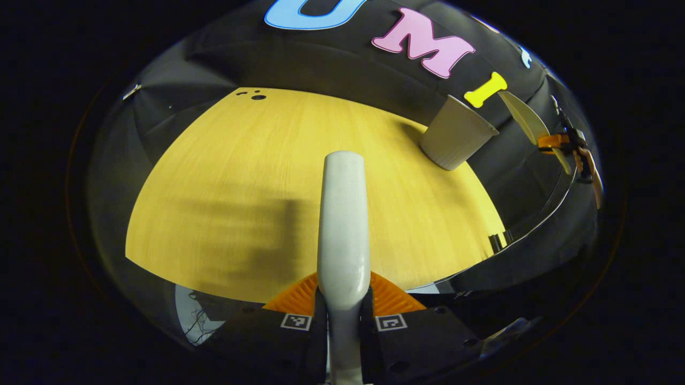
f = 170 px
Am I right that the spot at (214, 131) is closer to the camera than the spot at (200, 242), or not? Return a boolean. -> False
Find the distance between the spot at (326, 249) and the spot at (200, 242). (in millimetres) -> Approximately 194 mm.
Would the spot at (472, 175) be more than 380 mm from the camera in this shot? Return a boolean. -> True
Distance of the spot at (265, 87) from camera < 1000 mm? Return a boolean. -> True
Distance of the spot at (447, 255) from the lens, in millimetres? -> Approximately 288 mm.
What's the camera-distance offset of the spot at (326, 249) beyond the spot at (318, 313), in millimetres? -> Approximately 34 mm.
